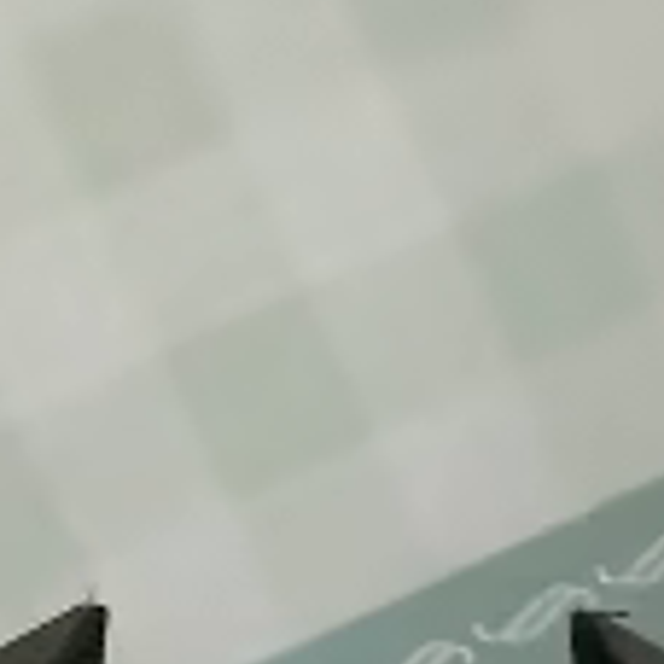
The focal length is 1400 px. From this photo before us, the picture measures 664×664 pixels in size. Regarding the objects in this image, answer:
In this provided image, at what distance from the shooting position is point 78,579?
1.100ft

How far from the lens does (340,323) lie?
341 mm

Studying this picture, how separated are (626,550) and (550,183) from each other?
93mm

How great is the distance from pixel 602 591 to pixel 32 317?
155mm

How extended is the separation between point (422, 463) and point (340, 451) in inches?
0.80

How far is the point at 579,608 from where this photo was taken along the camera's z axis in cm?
34.3

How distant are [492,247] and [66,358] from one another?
0.106 m

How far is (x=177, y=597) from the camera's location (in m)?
0.337

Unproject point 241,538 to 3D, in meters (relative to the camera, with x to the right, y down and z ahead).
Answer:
(-0.022, 0.050, 0.338)

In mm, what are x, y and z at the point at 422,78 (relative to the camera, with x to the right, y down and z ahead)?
(22, -61, 343)

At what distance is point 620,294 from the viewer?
0.346 meters

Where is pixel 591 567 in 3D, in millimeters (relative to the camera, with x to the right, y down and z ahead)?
(65, 59, 345)

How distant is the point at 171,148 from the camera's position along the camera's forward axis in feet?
1.105

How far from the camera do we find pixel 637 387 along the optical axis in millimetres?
346

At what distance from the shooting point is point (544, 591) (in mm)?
344

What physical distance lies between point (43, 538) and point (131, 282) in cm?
6.5

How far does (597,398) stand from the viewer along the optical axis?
34.6cm

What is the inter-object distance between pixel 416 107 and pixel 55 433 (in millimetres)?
117
